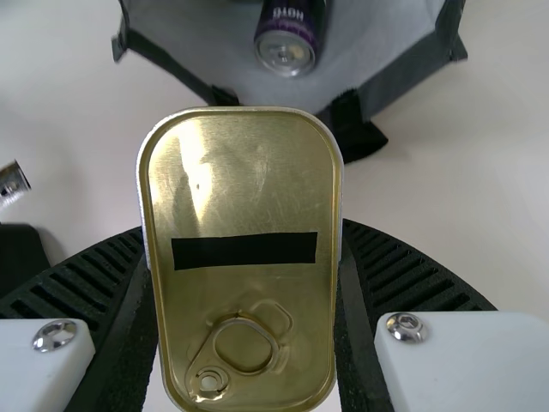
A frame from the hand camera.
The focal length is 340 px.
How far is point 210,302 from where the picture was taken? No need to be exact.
roughly 97 mm
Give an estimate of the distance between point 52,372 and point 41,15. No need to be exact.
roughly 454 mm
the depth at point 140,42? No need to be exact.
roughly 203 mm
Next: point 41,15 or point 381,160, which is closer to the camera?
point 381,160
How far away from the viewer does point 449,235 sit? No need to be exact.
roughly 267 mm
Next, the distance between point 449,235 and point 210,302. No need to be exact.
roughly 233 mm
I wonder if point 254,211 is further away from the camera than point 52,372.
yes
